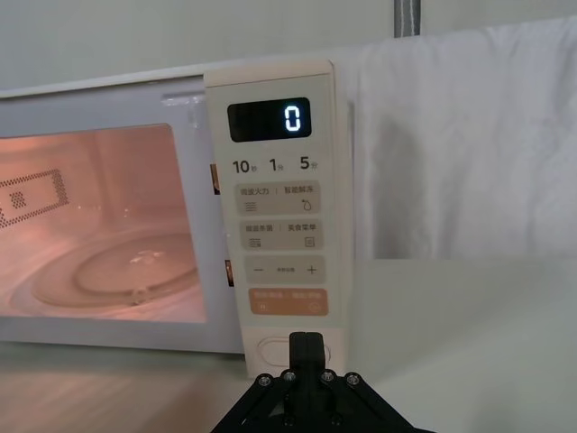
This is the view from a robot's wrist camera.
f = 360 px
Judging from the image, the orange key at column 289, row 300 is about 5.8 cm long.
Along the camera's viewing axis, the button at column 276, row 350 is 27.7 cm out.
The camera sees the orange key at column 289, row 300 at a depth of 26.0 cm.
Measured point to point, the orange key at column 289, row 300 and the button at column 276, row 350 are 4.7 cm apart.
